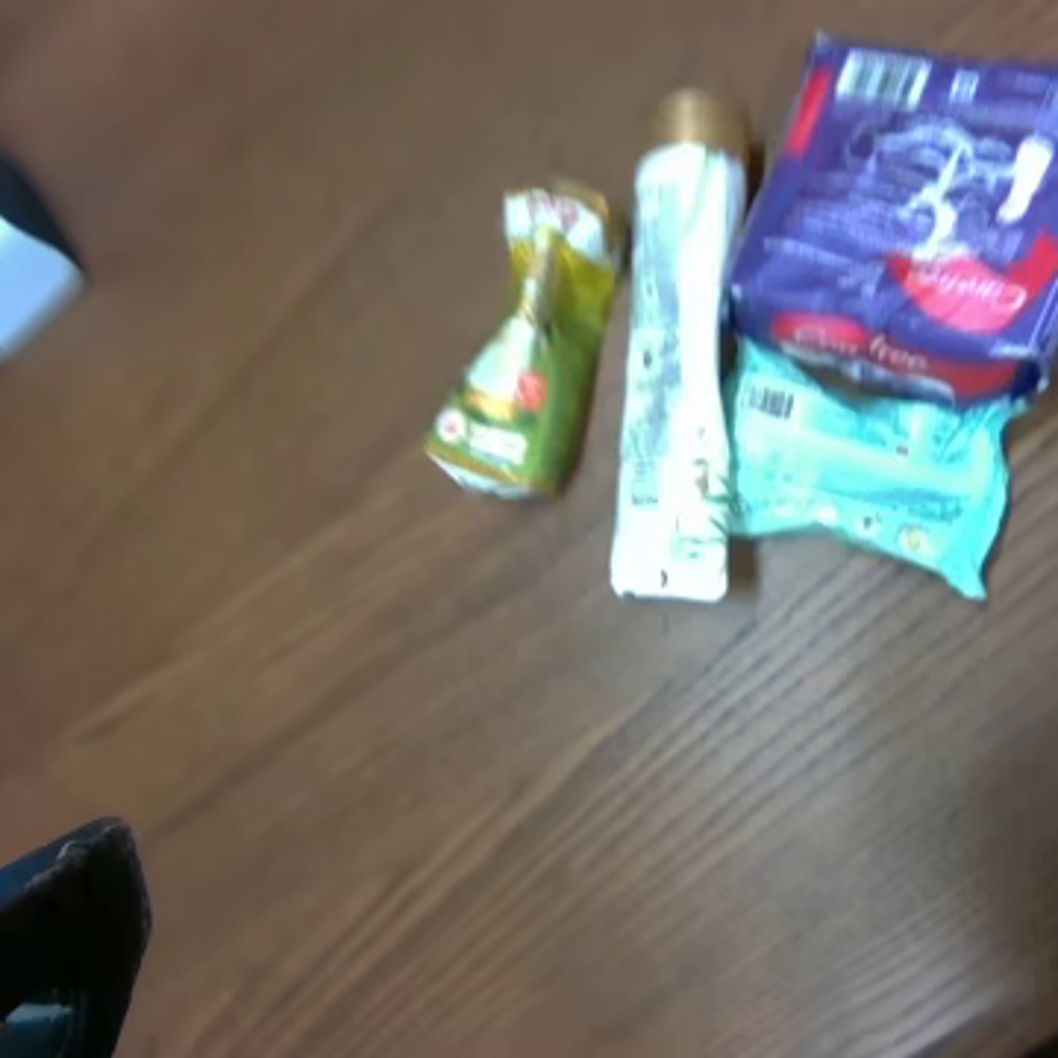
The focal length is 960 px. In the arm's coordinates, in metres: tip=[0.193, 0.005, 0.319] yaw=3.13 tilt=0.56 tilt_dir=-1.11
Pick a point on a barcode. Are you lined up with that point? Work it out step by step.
Barcode: pixel (883, 77)
Where the gripper would land: (814, 653)
Error right in the picture ≈ 0.032 m
Error up in the picture ≈ 0.224 m
Picture right, in the arm's axes = (cos(yaw), sin(yaw)) = (cos(3.13), sin(3.13)) = (-1.000, 0.012)
Picture up, in the arm's axes = (-sin(yaw), cos(yaw)) = (-0.012, -1.000)
Move = error right × picture right + error up × picture up = 0.032 × (-1.000, 0.012) + 0.224 × (-0.012, -1.000) = (-0.035, -0.224) m
New position = tip + move = (0.193, 0.005) + (-0.035, -0.224) = (0.158, -0.219) m
Length of the move = √((-0.035)² + (-0.224)²) = 0.227 m
Lined up (within 0.02 m)? 0.227 ≥ 0.02, so no
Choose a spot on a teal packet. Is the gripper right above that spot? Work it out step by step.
Teal packet: pixel (862, 468)
Where the gripper would land: (814, 653)
Error right in the picture ≈ 0.021 m
Error up in the picture ≈ 0.075 m
Picture right, in the arm's axes = (cos(yaw), sin(yaw)) = (cos(3.13), sin(3.13)) = (-1.000, 0.012)
Picture up, in the arm's axes = (-sin(yaw), cos(yaw)) = (-0.012, -1.000)
Move = error right × picture right + error up × picture up = 0.021 × (-1.000, 0.012) + 0.075 × (-0.012, -1.000) = (-0.022, -0.075) m
New position = tip + move = (0.193, 0.005) + (-0.022, -0.075) = (0.171, -0.070) m
Length of the move = √((-0.022)² + (-0.075)²) = 0.078 m
Lined up (within 0.02 m)? 0.078 ≥ 0.02, so no
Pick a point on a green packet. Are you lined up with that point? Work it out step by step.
Green packet: pixel (509, 424)
Where the gripper would land: (814, 653)
Error right in the picture ≈ -0.124 m
Error up in the picture ≈ 0.098 m
Picture right, in the arm's axes = (cos(yaw), sin(yaw)) = (cos(3.13), sin(3.13)) = (-1.000, 0.012)
Picture up, in the arm's axes = (-sin(yaw), cos(yaw)) = (-0.012, -1.000)
Move = error right × picture right + error up × picture up = -0.124 × (-1.000, 0.012) + 0.098 × (-0.012, -1.000) = (0.123, -0.099) m
New position = tip + move = (0.193, 0.005) + (0.123, -0.099) = (0.316, -0.094) m
Length of the move = √(0.123² + (-0.099)²) = 0.158 m
Lined up (within 0.02 m)? 0.158 ≥ 0.02, so no
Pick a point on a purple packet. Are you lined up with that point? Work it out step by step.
Purple packet: pixel (959, 160)
Where the gripper would land: (814, 653)
Error right in the picture ≈ 0.058 m
Error up in the picture ≈ 0.182 m
Picture right, in the arm's axes = (cos(yaw), sin(yaw)) = (cos(3.13), sin(3.13)) = (-1.000, 0.012)
Picture up, in the arm's axes = (-sin(yaw), cos(yaw)) = (-0.012, -1.000)
Move = error right × picture right + error up × picture up = 0.058 × (-1.000, 0.012) + 0.182 × (-0.012, -1.000) = (-0.060, -0.181) m
New position = tip + move = (0.193, 0.005) + (-0.060, -0.181) = (0.133, -0.176) m
Length of the move = √((-0.060)² + (-0.181)²) = 0.191 m
Lined up (within 0.02 m)? 0.191 ≥ 0.02, so no
